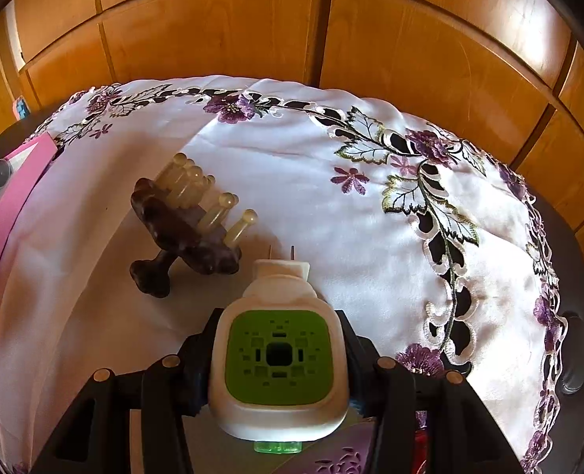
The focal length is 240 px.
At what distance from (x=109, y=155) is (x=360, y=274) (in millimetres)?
228

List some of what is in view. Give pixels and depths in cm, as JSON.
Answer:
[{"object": "massager", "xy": [189, 228], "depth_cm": 8.6}, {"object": "green grille", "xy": [278, 356], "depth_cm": 7.8}]

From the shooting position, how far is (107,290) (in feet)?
0.357

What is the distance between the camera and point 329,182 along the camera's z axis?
17.0 cm

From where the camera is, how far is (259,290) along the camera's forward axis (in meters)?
0.093

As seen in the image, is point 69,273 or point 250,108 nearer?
point 69,273

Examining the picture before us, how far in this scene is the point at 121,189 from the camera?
0.483 ft

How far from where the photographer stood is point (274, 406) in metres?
0.060

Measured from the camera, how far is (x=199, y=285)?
120 mm

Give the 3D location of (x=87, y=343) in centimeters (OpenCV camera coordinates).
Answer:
(-11.4, 5.8, 9.0)

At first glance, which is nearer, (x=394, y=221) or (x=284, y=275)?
(x=284, y=275)

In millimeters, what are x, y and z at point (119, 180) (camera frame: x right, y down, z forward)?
(-134, -47, 151)

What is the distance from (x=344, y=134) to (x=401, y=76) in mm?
180

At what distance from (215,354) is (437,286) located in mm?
135

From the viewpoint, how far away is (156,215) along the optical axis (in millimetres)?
80

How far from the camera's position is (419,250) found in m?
0.148

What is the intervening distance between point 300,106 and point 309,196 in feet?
0.401
